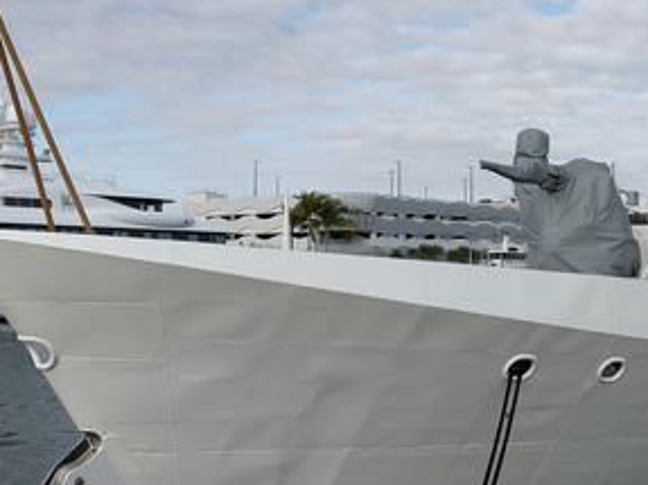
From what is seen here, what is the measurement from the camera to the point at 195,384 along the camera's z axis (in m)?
5.09

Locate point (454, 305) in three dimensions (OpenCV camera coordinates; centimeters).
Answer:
(78, 38, 520)

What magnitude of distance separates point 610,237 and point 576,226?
0.94ft

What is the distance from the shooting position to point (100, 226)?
47.2 meters

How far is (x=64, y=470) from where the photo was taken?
5263 millimetres

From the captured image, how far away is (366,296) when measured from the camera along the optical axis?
4997mm

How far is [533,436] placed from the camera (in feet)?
19.1

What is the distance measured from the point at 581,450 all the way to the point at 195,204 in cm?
7574

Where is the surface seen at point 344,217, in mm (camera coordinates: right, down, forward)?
(1589, -1714, 63118)

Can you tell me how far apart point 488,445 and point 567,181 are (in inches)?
92.7

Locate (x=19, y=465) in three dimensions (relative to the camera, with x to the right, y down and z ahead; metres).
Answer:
(-5.00, 3.81, 16.31)

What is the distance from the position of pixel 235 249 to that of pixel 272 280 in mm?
252

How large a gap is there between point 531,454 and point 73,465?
2.84 m

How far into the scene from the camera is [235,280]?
485 centimetres

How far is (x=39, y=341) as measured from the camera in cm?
500

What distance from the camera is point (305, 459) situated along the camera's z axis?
5385mm

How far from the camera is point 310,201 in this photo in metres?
61.0
